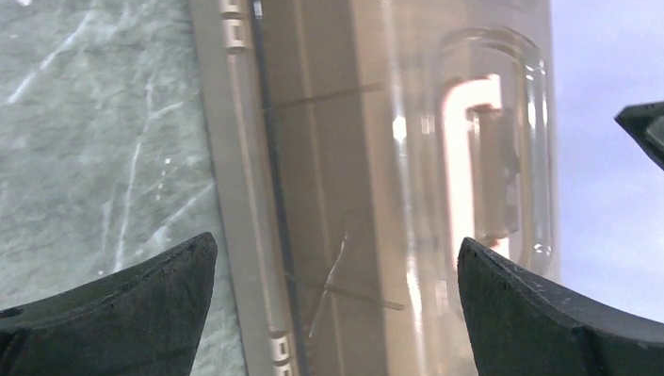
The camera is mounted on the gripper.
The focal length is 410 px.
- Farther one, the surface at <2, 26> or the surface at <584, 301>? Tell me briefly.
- The surface at <2, 26>, I'd say.
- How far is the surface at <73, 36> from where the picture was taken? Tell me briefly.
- Depth: 28.9 cm.
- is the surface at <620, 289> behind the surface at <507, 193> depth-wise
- yes
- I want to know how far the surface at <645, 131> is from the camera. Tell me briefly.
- Around 25.8 cm.
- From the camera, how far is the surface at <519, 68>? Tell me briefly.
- About 26.6 cm.
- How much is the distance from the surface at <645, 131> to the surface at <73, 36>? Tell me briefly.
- Best guess: 39.4 cm.
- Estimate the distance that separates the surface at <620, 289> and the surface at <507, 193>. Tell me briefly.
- It's about 66.4 cm.
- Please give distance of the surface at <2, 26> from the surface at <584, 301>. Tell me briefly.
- Straight line: 34.2 cm.
